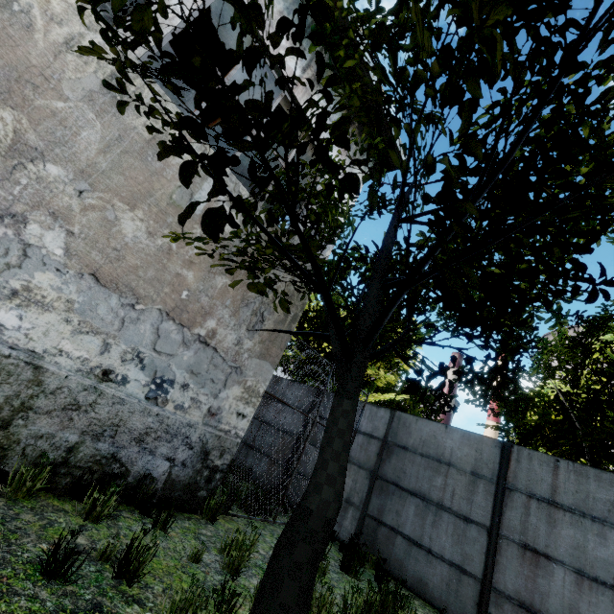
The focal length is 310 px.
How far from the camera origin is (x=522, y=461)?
22.5 ft

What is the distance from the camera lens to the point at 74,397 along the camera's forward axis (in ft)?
13.1

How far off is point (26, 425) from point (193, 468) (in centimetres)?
254

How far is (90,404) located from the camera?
4.13 meters

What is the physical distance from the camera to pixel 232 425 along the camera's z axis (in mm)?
5855

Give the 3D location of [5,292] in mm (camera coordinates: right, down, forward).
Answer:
(-3413, -168, 3473)

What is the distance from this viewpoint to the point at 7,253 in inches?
137

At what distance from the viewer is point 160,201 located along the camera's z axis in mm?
4680

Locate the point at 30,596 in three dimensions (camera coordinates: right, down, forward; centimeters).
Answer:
(-208, 217, 231)

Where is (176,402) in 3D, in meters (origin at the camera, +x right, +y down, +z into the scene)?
(-2.14, 1.56, 5.01)

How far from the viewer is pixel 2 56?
3367 mm

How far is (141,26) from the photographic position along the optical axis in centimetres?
230

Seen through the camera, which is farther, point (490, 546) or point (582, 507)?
point (490, 546)

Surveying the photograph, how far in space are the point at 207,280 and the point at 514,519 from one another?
792 cm

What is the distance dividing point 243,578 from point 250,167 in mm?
4944

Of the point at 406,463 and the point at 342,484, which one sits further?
the point at 406,463

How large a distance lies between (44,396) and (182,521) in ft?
9.29

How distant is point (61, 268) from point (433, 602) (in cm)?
926

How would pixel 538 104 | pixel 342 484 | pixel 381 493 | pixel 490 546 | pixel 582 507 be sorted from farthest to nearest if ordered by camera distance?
1. pixel 381 493
2. pixel 490 546
3. pixel 582 507
4. pixel 342 484
5. pixel 538 104

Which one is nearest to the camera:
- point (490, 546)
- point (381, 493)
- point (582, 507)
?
point (582, 507)

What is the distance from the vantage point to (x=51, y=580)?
2.54m

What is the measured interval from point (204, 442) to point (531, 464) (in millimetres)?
6968

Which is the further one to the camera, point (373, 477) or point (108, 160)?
point (373, 477)
